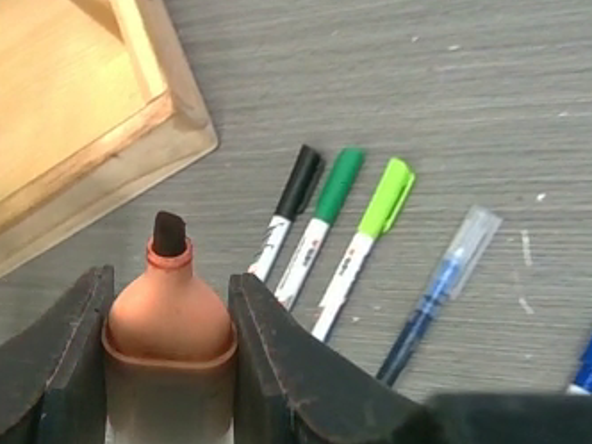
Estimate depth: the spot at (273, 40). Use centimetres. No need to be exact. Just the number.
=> 42
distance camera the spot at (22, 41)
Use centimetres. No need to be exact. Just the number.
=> 49
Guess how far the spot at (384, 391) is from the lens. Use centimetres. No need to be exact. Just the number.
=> 9
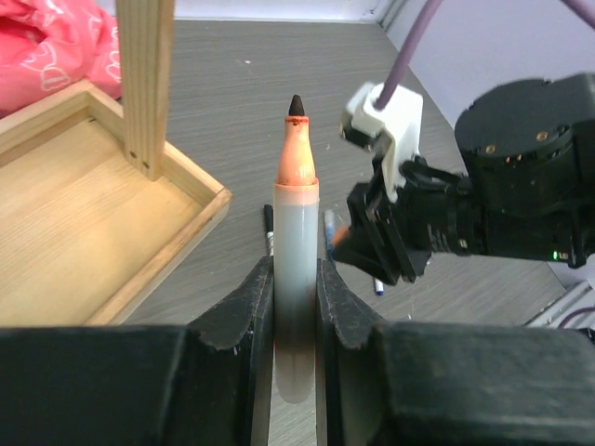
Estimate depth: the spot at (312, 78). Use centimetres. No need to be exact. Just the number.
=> 68
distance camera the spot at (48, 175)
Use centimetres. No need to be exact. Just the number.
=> 42
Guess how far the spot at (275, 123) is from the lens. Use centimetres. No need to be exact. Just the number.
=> 59
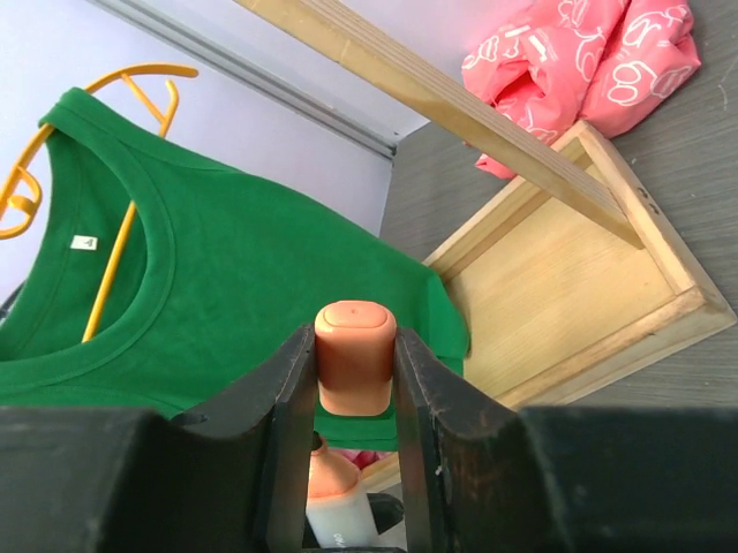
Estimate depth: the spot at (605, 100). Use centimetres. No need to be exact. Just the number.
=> 44
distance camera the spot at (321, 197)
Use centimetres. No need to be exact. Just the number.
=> 87
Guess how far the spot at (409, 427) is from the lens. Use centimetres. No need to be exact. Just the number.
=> 9
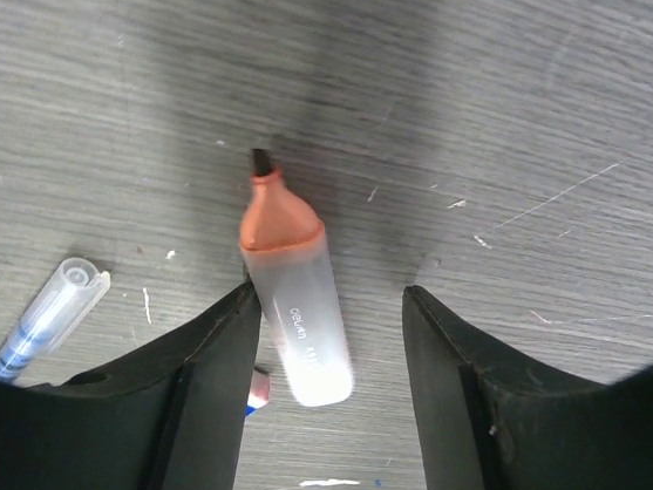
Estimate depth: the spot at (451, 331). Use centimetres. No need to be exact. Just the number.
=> 10
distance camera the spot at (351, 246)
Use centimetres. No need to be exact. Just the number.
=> 14
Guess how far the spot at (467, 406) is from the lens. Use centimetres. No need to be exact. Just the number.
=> 7
